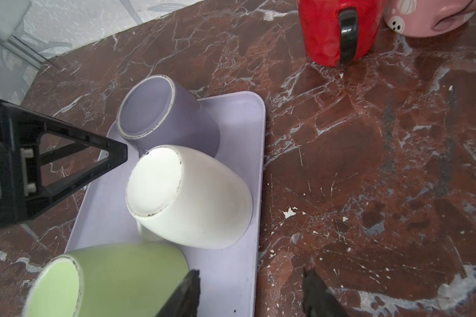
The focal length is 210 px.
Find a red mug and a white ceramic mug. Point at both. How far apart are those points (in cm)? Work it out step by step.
Red mug: pixel (342, 0), depth ~ 18.3 cm
White ceramic mug: pixel (188, 199), depth ~ 14.5 cm
Gap across the image ~ 19.9 cm
Depth gap = 18.3 - 14.5 = 3.8 cm
Distance = sqrt(gap across the image**2 + depth gap**2) = sqrt(19.9**2 + 3.8**2) = 20.3 cm
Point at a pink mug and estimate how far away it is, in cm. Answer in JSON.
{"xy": [435, 1], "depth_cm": 19.5}
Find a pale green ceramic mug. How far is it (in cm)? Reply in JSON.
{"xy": [99, 292], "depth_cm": 14.5}
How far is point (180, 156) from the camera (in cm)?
15.0
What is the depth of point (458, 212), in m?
0.17
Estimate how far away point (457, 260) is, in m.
0.16
